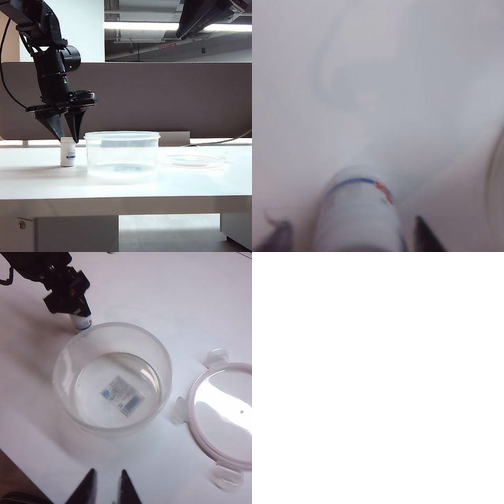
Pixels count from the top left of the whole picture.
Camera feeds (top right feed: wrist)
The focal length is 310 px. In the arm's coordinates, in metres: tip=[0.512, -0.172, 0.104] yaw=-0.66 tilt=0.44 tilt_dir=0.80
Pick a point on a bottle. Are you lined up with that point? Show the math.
Bottle: pixel (360, 212)
Where the gripper would land: (352, 231)
Offset right in the picture ≈ 0.002 m
Offset up in the picture ≈ 0.003 m
Picture right, in the arm's axes = (cos(yaw), sin(yaw)) = (cos(-0.66), sin(-0.66)) = (0.790, -0.613)
Picture up, in the arm's axes = (-sin(yaw), cos(yaw)) = (0.613, 0.790)
Move = offset right * picture right + offset up * picture up = 0.002 * (0.790, -0.613) + 0.003 * (0.613, 0.790) = (0.003, 0.001) m
Goal = tip + move = (0.512, -0.172) + (0.003, 0.001) = (0.515, -0.171) m
Length of the move = sqrt(0.003^2 + 0.001^2) = 0.003 m
Lined up (within 0.02 m)? 0.003 < 0.02, so yes
